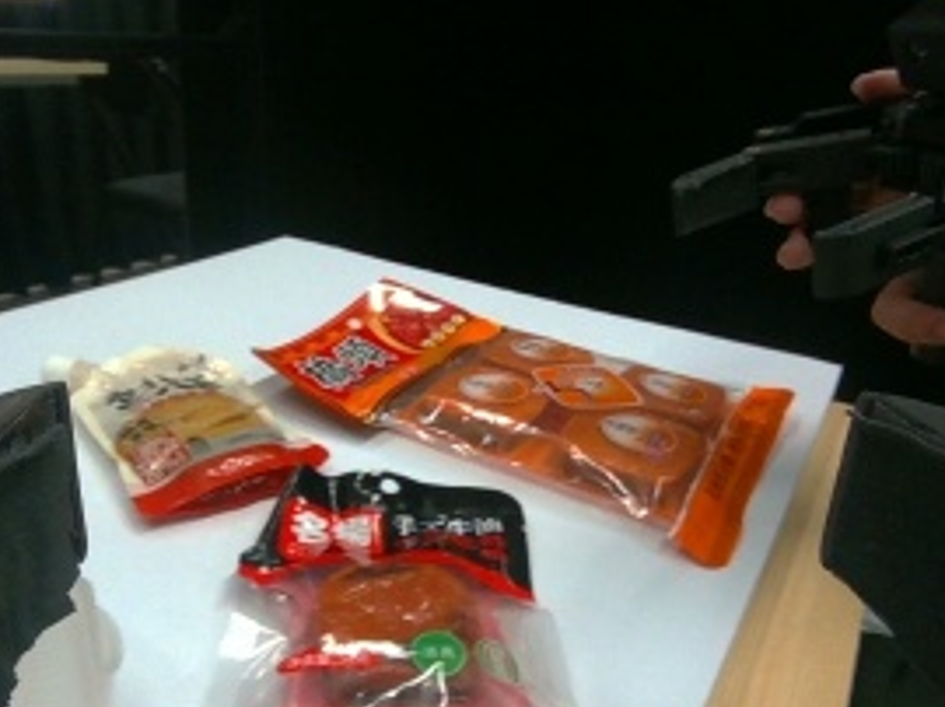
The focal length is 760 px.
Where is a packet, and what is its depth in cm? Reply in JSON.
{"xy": [642, 435], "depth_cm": 38.2}
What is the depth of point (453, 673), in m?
0.227
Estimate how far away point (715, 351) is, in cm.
54.0
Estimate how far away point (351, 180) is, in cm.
150.6
